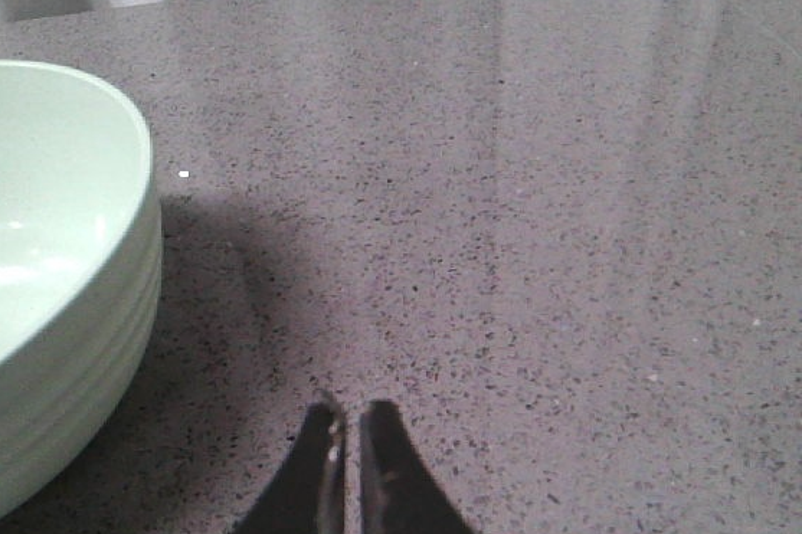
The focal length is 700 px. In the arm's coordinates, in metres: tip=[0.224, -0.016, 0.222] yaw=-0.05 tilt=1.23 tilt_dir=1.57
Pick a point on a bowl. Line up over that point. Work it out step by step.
Bowl: pixel (10, 290)
Spot straight below the gripper: below the image
Error right in the image ≈ -0.151 m
Error up in the image ≈ 0.153 m
Image right, in the arm's axes = (cos(yaw), sin(yaw)) = (cos(-0.05), sin(-0.05)) = (0.999, -0.050)
Image up, in the arm's axes = (-sin(yaw), cos(yaw)) = (0.050, 0.999)
Move = error right * image right + error up * image up = -0.151 * (0.999, -0.050) + 0.153 * (0.050, 0.999) = (-0.143, 0.160) m
Goal = tip + move = (0.224, -0.016) + (-0.143, 0.160) = (0.081, 0.144) m
Length of the move = sqrt((-0.143)^2 + 0.160^2) = 0.215 m
Lined up already (within 0.02 m)? 0.215 >= 0.02, so no
